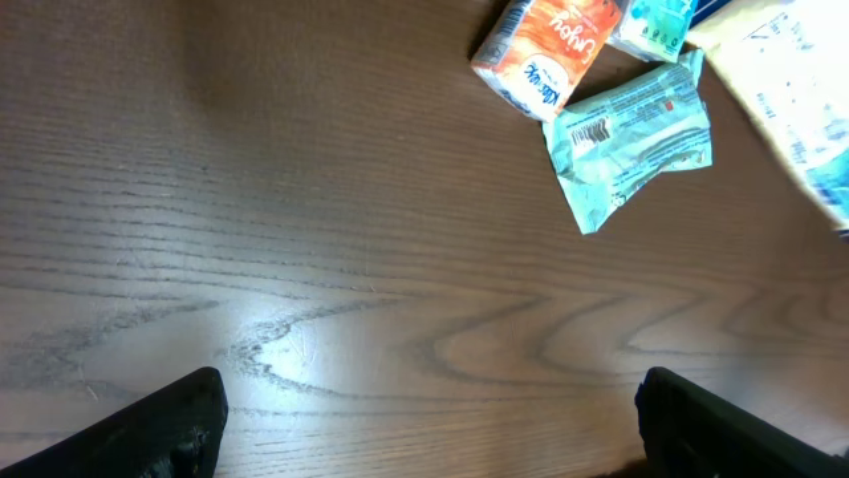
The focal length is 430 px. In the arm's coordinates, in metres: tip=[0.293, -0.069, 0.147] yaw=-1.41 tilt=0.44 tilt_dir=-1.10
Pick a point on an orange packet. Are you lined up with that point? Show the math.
Orange packet: pixel (547, 39)
Where the gripper would land: (307, 215)
Gap right in the image ≈ 0.121 m
Gap up in the image ≈ 0.089 m
Image right, in the arm's axes = (cos(yaw), sin(yaw)) = (cos(-1.41), sin(-1.41)) = (0.160, -0.987)
Image up, in the arm's axes = (-sin(yaw), cos(yaw)) = (0.987, 0.160)
Move = gap right × image right + gap up × image up = 0.121 × (0.160, -0.987) + 0.089 × (0.987, 0.160) = (0.107, -0.105) m
Target = tip + move = (0.293, -0.069) + (0.107, -0.105) = (0.400, -0.174) m
Length of the move = √(0.107² + (-0.105)²) = 0.150 m
Lined up (within 0.02 m)? 0.150 ≥ 0.02, so no
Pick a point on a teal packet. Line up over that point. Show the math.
Teal packet: pixel (629, 134)
Where the gripper would land: (307, 215)
Gap right in the image ≈ 0.189 m
Gap up in the image ≈ 0.040 m
Image right, in the arm's axes = (cos(yaw), sin(yaw)) = (cos(-1.41), sin(-1.41)) = (0.160, -0.987)
Image up, in the arm's axes = (-sin(yaw), cos(yaw)) = (0.987, 0.160)
Move = gap right × image right + gap up × image up = 0.189 × (0.160, -0.987) + 0.040 × (0.987, 0.160) = (0.070, -0.180) m
Target = tip + move = (0.293, -0.069) + (0.070, -0.180) = (0.363, -0.249) m
Length of the move = √(0.070² + (-0.180)²) = 0.193 m
Lined up to begin with (within 0.02 m)? 0.193 ≥ 0.02, so no
